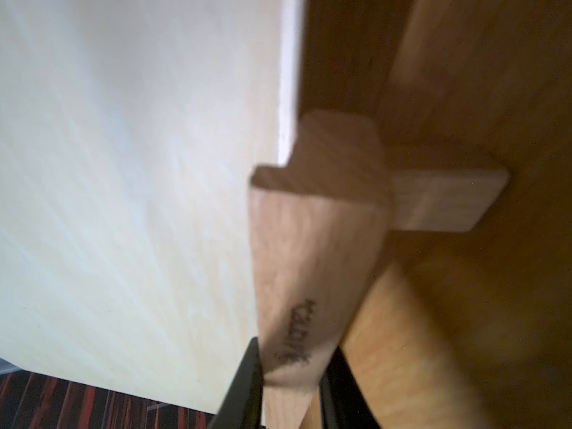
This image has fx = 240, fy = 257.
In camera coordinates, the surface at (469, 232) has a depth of 6.6 cm.
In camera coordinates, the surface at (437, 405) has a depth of 8.5 cm.
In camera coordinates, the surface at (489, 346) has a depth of 6.4 cm.
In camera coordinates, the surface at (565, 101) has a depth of 4.5 cm.
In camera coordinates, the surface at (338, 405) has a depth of 6.5 cm.
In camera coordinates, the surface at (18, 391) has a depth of 71.6 cm.
